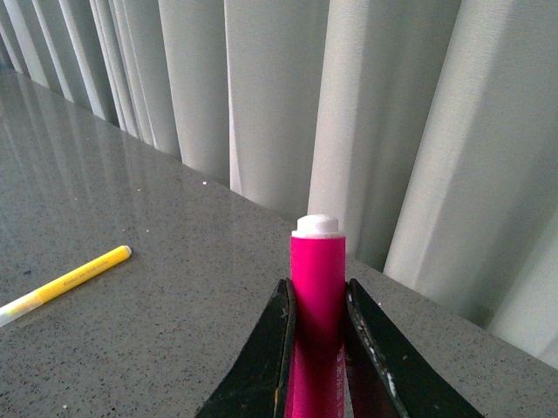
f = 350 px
Which has more distance from the camera: point [49, 260] or point [476, 56]?
=> point [49, 260]
How much distance separates the camera from point [422, 223], in cm?
=> 33.7cm
What is the depth separation between point [470, 162] and point [106, 234], the farther of the two, in cm?
=> 15.8cm
From where the camera stands, is point [412, 229] or point [240, 242] closer?
=> point [412, 229]
Roughly how far is point [240, 242] from point [412, 229] in the actual scene, in cm?
=> 20.4cm
